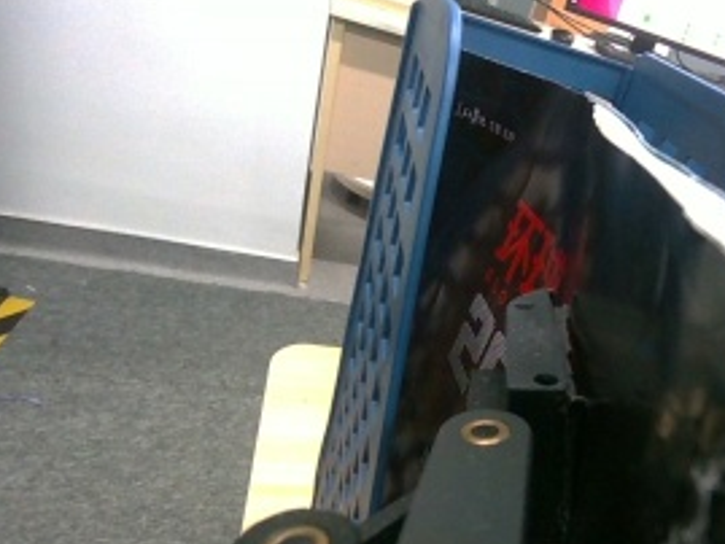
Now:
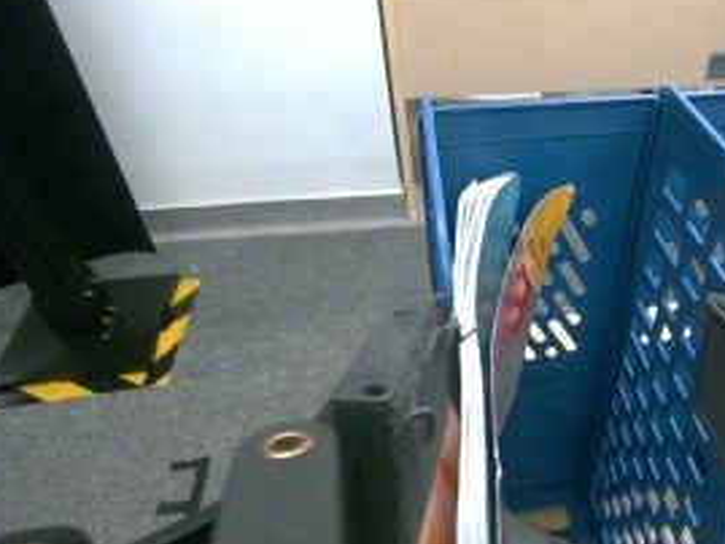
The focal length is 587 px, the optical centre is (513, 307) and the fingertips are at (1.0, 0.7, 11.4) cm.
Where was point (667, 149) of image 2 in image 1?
[635, 110]
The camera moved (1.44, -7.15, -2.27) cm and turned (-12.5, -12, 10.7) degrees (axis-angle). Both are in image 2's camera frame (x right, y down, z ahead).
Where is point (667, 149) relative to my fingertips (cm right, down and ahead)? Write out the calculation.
In image 1: (635, 110)
Lens distortion: small
Without the rotation = (635, 110) rotated by (12.5, 12, -10.7) degrees = (733, -103)
Shift in y = -103 - 149 = -252 px
Pixels from centre = -103 - 307 = -410 px
Depth = (focal length · move down - pixels from centre · move ahead) / shift = (587 · (-7.15) - (-410) · (-2.27)) / (-252) = (-4197.05 - 930.7) / (-252) = -5127.75 / (-252) = 20.3 cm
Right of the camera = (x - centre x) · depth / focal length = (667 - 513) · 20.3 / 587 = 5.3 cm
Down from the camera = (y - centre y) · depth / focal length = (149 - 307) · 20.3 / 587 = -5.5 cm
Offset = (right, down, depth) - fingertips = (5.3, -5.5, 20.3) - (1.0, 0.7, 11.4) = (4.3, -6.2, 8.9) cm
Is that point where the fingertips would close? no
